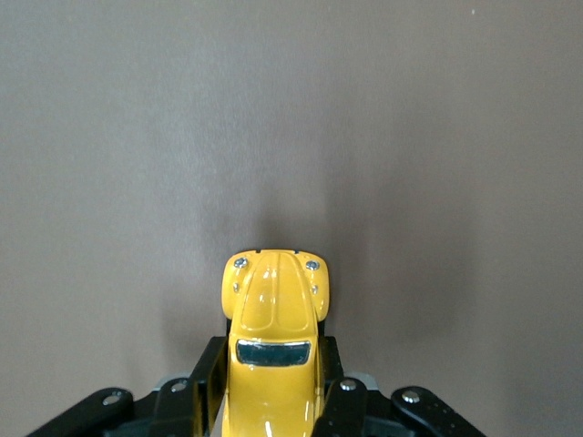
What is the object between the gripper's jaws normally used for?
playing or collecting
Which is closest to the camera between the car seen at (x=274, y=319) and pixel (x=160, y=300)?
the car seen at (x=274, y=319)
Give an estimate of the distance between pixel (x=404, y=115) and the car seen at (x=274, y=319). In cm, please.
10.8 centimetres
How far does the camera sit from pixel (x=404, y=115)? In cm, please.
16.2 centimetres
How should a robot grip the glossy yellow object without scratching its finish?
Hold it gently by both sides with light, even pressure.
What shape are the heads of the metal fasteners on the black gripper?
round
